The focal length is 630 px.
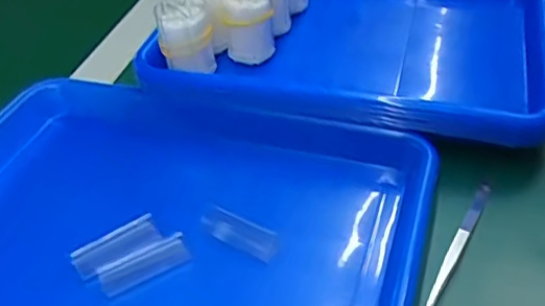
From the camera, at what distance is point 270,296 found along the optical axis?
1.275 ft

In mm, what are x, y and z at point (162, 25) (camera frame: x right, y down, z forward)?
(-85, -99, 493)

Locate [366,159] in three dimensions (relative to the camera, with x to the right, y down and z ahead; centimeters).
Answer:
(7.1, 0.5, 47.0)

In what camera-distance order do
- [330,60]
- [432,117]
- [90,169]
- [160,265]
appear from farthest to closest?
[330,60]
[90,169]
[432,117]
[160,265]

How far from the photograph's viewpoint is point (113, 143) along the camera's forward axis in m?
0.505

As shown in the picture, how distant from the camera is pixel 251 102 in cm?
48.7

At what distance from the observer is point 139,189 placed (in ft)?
1.610

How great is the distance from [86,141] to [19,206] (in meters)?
0.068

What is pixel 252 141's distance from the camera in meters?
0.491

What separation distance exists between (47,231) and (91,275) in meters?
0.090

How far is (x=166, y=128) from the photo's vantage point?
19.66 inches

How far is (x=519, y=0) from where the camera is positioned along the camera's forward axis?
62.2cm

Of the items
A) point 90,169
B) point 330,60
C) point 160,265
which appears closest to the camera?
point 160,265

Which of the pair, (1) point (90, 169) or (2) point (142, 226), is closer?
(2) point (142, 226)

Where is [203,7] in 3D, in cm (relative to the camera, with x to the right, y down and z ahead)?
(-5.5, -11.7, 50.8)

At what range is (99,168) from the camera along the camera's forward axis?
497 mm

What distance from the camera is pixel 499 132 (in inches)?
17.49

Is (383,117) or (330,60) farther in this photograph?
(330,60)

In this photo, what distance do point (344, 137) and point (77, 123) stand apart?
21.4 cm

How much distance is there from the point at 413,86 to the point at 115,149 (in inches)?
9.53

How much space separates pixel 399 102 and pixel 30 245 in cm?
28.1

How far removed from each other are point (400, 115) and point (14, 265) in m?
0.288

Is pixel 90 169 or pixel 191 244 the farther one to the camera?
pixel 90 169
